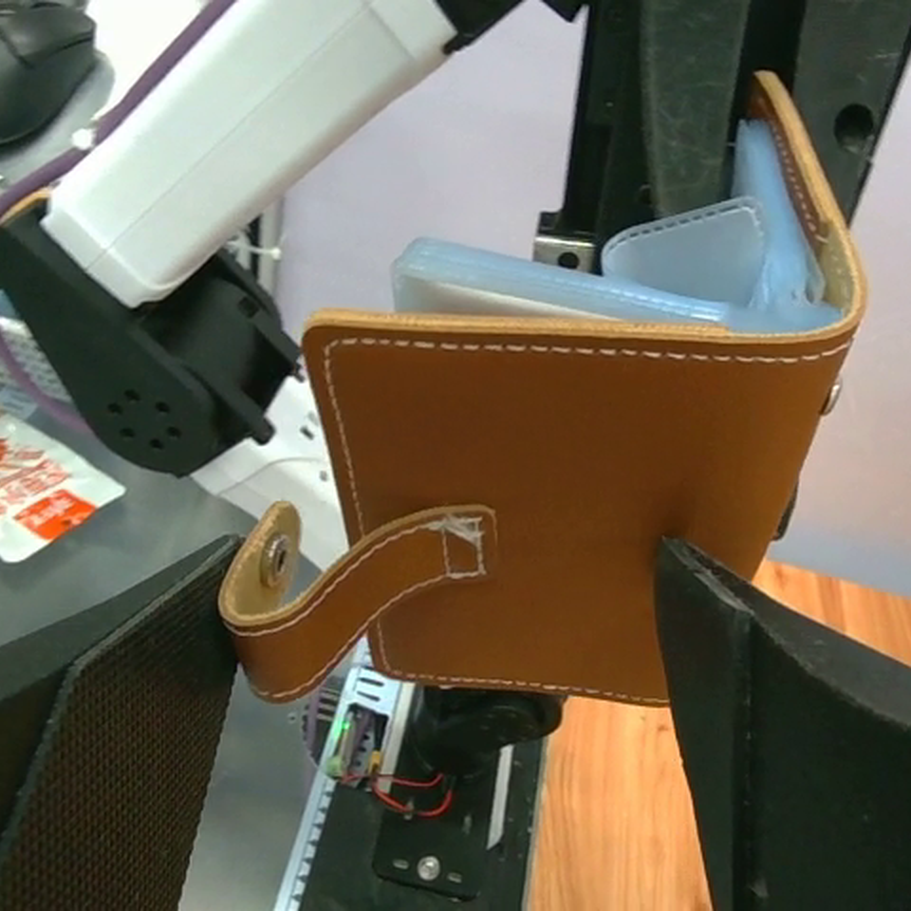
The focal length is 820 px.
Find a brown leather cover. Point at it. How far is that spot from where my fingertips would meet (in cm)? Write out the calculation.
Where the fingertips would meet: pixel (453, 558), depth ≈ 14.9 cm
Brown leather cover: pixel (591, 435), depth ≈ 11.8 cm
Ahead = object depth - fingertip depth = 11.8 - 14.9 = -3.1 cm
Right of the fingertips ≈ 2.1 cm
Down from the fingertips ≈ -2.2 cm
Total distance = sqrt(ahead^2 + right^2 + down^2) = sqrt((-3.1)^2 + 2.1^2 + (-2.2)^2) = 4.3 cm
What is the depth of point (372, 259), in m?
0.686
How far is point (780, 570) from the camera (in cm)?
78.3
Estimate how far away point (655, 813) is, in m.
0.573
